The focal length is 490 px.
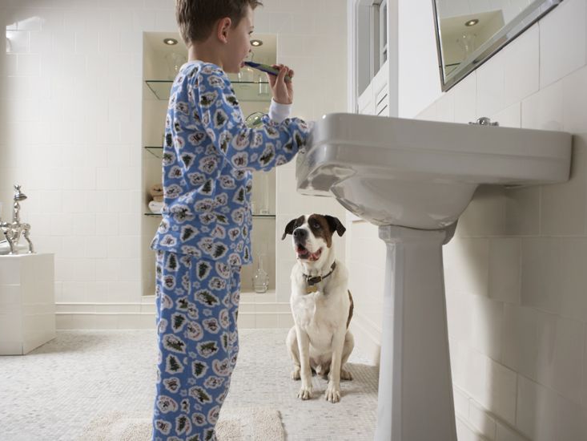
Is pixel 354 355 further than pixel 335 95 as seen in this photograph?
No

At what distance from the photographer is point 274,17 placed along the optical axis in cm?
330

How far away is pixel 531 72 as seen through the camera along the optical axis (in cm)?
110

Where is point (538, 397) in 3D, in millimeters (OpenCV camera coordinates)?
(535, 385, 1059)

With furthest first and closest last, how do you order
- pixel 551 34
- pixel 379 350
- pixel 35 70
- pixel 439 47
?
pixel 35 70
pixel 379 350
pixel 439 47
pixel 551 34

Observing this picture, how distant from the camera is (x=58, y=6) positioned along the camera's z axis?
3.25 m

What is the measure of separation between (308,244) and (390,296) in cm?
82

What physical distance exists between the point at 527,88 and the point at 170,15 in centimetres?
276

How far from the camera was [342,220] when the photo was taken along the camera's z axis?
3.34 meters

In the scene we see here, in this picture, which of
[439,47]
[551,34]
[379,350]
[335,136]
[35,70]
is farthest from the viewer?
[35,70]

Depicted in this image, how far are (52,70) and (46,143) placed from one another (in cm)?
48

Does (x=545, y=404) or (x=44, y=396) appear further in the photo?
(x=44, y=396)

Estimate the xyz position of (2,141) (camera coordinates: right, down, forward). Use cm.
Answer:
(-193, -52, 328)

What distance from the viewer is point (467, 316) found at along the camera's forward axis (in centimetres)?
142

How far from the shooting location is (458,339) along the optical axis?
4.89ft

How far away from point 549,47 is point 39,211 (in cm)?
317

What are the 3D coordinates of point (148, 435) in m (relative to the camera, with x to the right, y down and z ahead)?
(-0.46, 0.68, 1.57)

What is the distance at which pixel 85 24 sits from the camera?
3.26 metres

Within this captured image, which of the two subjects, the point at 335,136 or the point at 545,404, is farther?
the point at 545,404

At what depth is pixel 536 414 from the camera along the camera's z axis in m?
1.07

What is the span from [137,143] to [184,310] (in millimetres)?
2444

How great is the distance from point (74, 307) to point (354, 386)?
6.89 ft

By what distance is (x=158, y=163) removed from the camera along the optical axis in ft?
11.8
